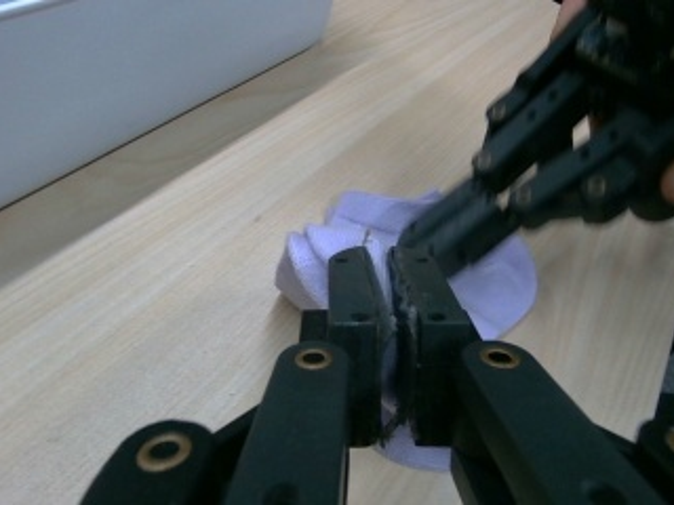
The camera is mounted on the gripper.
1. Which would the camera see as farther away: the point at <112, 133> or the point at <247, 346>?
the point at <112, 133>
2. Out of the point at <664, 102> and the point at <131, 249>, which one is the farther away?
the point at <131, 249>
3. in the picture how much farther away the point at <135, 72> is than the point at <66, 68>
about 0.028 m
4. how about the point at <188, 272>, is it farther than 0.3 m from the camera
no
